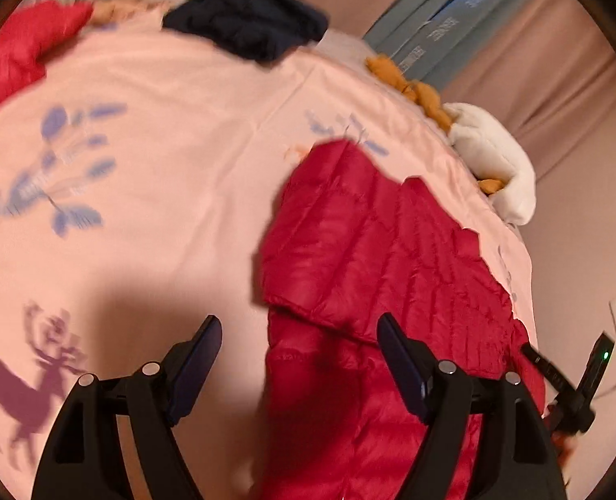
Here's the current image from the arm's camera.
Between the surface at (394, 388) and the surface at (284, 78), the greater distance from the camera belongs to the surface at (284, 78).
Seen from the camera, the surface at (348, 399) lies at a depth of 0.130 meters.
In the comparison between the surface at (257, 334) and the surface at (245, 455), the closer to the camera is the surface at (245, 455).
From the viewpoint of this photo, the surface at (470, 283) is 0.268 meters away.
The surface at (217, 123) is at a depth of 0.224 meters.
